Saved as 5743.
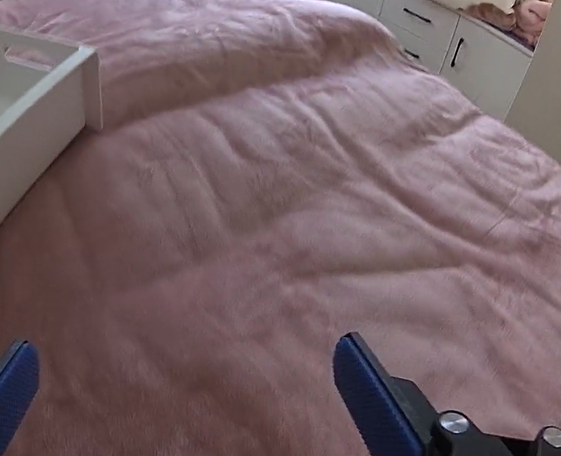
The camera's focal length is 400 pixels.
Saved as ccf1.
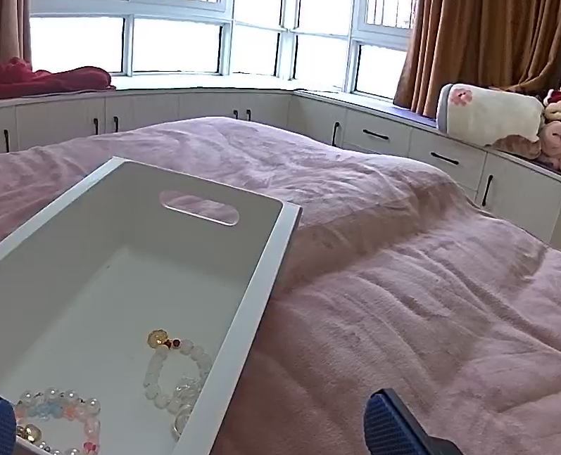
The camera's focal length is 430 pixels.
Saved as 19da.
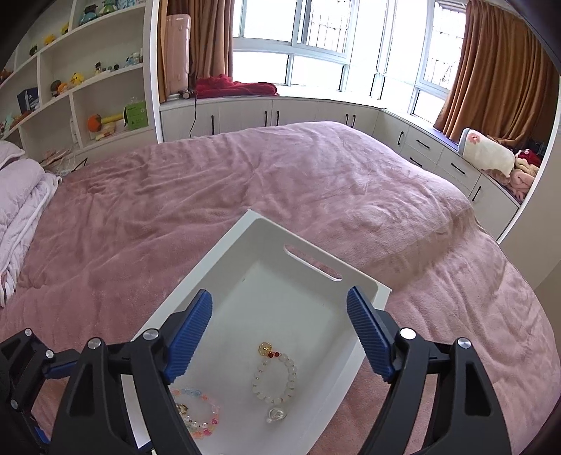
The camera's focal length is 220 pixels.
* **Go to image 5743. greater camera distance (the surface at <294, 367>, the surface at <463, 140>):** The surface at <463, 140>.
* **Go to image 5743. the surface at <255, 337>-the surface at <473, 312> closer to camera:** The surface at <255, 337>.
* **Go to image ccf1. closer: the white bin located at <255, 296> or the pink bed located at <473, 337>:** The white bin.
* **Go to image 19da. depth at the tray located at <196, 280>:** 19 cm.
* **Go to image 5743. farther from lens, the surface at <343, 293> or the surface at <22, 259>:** The surface at <343, 293>.
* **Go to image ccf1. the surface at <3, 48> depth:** 138 cm.
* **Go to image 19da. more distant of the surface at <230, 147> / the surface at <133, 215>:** The surface at <230, 147>.
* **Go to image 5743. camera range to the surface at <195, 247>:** 33 cm.
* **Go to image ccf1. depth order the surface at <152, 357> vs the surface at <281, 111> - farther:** The surface at <281, 111>.
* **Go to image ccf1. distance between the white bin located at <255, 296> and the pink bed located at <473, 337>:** 30 cm.
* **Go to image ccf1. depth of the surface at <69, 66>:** 189 cm.
